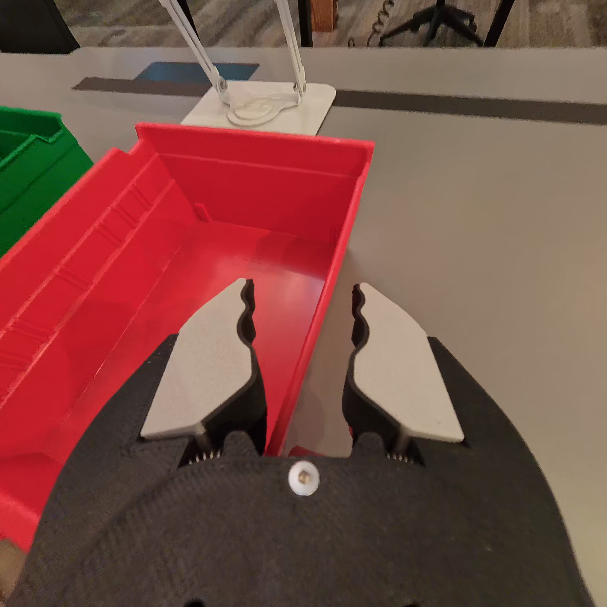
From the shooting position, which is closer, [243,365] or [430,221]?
[243,365]

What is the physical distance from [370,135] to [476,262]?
0.746 feet

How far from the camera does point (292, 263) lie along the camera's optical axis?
263mm

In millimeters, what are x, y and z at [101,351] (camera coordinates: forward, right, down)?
(234, -185, 44)

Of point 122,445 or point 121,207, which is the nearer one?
point 122,445

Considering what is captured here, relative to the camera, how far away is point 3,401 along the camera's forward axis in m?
0.178

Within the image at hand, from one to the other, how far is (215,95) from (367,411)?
559 mm

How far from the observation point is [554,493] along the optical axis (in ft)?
0.532

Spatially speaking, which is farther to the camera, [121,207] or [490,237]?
[490,237]

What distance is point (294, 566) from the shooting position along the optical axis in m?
0.039

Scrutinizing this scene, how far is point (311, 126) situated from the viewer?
364 millimetres

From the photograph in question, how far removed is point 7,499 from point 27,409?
0.062m

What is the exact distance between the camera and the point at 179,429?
61mm

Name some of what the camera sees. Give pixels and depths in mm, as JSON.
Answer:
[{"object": "grey table", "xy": [476, 230], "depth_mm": 258}, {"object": "red bin", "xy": [184, 249], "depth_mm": 288}]

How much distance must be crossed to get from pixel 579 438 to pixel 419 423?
20.3 centimetres

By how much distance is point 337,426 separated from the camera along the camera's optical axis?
0.194 m

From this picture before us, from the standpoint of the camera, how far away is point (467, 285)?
0.233 m

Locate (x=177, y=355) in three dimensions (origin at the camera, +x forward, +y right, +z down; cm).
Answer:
(8.0, -4.0, 1.6)
